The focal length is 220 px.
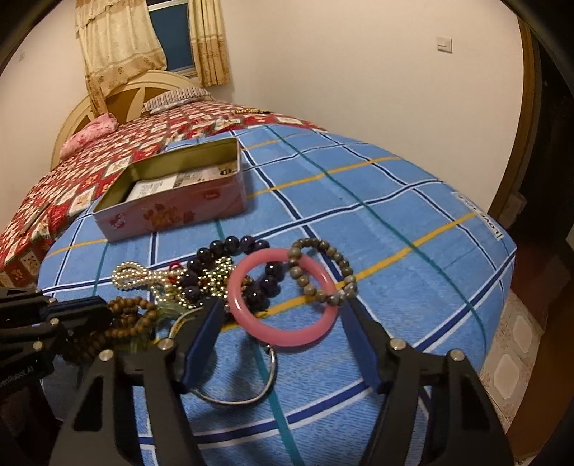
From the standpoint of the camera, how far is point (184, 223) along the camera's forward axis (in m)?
0.230

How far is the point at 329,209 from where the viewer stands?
22.7 centimetres

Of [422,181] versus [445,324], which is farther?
[422,181]

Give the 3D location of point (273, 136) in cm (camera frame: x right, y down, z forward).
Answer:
(-1.2, -21.5, 39.7)

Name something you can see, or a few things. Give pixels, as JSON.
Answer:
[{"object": "pink bangle", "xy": [283, 297]}, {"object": "thin metal bangle", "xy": [251, 391]}, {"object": "grey-brown bead bracelet", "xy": [322, 272]}]

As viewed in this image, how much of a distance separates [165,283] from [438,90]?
1.288 meters

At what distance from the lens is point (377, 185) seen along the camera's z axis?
25.1 centimetres

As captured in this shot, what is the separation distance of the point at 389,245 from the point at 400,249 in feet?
0.038

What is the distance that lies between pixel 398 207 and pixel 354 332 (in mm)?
181

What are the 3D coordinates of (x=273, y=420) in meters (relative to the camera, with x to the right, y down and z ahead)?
(-0.003, 0.094, 0.090)

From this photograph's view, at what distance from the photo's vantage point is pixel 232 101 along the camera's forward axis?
2.048 m

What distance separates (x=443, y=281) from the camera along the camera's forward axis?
139mm

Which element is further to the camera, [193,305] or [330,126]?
[330,126]

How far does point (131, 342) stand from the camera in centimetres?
12.5

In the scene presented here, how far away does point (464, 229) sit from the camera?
17.5 cm

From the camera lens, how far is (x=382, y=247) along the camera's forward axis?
181mm

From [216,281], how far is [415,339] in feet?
0.487

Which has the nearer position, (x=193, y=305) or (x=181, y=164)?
(x=193, y=305)
